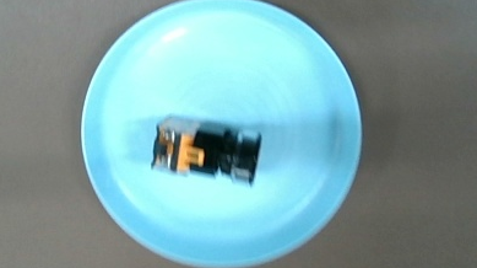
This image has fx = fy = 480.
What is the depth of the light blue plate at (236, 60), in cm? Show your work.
Actual span ≈ 18.4 cm
Opposite edges: (81, 132), (361, 132)
Span in pixels = 361 - 81 = 280 px
Depth = focal length · actual span / span in pixels = 480 · 18.4 / 280 = 31.5 cm
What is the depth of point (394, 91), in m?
0.322
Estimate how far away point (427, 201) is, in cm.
34.1
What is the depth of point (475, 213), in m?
0.342
